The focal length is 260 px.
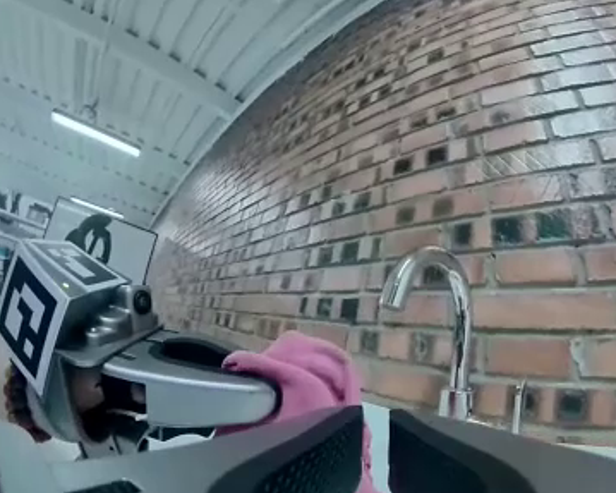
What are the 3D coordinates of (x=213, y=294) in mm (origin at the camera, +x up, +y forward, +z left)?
(-193, 1094, 400)

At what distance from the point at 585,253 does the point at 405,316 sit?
0.290 metres

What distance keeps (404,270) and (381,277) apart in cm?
26.1

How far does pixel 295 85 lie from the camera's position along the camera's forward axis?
130.2 cm

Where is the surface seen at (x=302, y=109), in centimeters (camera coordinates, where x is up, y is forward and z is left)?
(57.8, 107.0, 4.0)

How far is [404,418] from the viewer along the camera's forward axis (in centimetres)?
8.1

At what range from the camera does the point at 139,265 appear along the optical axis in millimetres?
2891

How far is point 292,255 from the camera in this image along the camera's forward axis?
720 millimetres

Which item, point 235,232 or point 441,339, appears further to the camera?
point 235,232

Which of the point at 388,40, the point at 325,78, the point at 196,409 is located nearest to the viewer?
the point at 196,409

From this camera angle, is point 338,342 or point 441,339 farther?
point 338,342

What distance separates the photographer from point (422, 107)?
1.767 feet

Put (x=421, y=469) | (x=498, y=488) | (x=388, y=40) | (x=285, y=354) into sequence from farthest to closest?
(x=388, y=40)
(x=285, y=354)
(x=421, y=469)
(x=498, y=488)

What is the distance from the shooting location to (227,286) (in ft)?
3.298

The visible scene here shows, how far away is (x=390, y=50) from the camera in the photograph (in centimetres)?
75.5

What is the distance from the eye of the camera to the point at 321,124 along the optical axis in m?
0.874

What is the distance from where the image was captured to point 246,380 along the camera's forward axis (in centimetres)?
14.6

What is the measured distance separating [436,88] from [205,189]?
68.68 inches

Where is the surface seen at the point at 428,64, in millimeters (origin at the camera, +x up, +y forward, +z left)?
(503, 584, -289)

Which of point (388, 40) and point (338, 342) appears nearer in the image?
point (338, 342)

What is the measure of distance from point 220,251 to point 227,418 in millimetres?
1112

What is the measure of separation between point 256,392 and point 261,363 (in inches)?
0.73

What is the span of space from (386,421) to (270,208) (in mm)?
762
